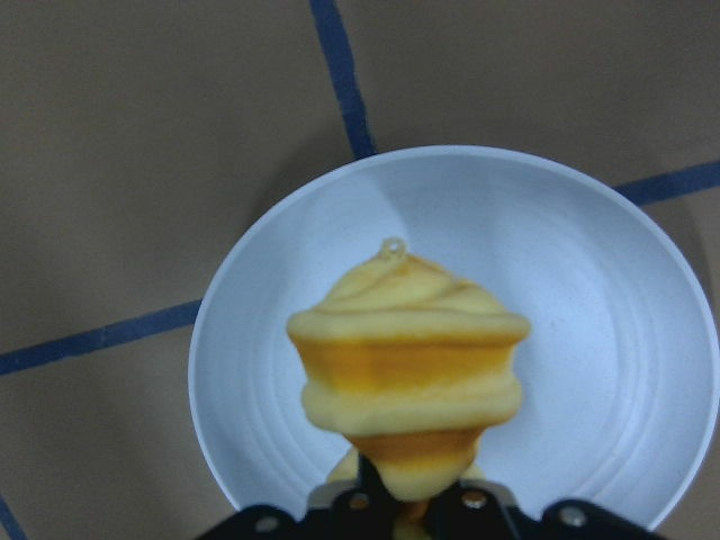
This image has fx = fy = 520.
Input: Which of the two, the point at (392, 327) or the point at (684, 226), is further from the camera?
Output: point at (684, 226)
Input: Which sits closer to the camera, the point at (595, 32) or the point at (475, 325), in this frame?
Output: point at (475, 325)
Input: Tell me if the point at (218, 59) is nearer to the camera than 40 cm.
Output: Yes
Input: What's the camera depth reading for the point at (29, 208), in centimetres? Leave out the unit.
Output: 22.2
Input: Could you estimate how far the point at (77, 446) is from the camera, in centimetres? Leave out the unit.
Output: 25.8
